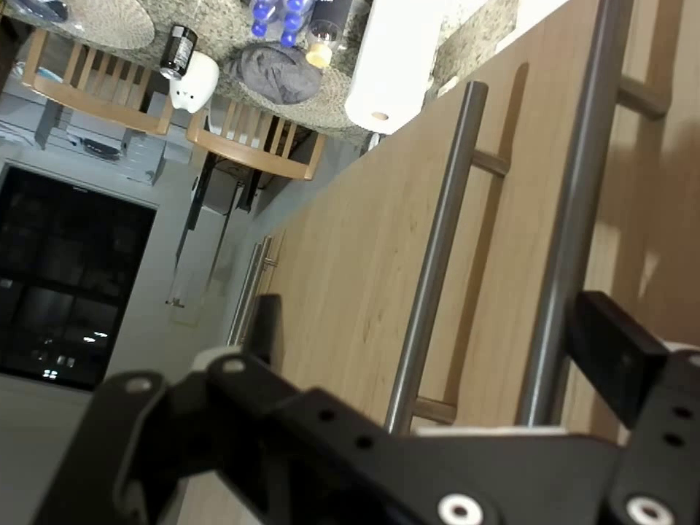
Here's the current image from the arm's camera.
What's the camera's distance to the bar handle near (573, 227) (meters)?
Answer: ~0.174 m
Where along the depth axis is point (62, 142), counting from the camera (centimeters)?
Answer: ~428.3 cm
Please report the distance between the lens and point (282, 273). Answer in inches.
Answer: ~30.4 in
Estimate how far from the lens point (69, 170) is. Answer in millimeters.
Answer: ~4483 mm
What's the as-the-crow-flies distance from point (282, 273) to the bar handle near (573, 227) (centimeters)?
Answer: ~62.4 cm
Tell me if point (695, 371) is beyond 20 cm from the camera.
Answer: No
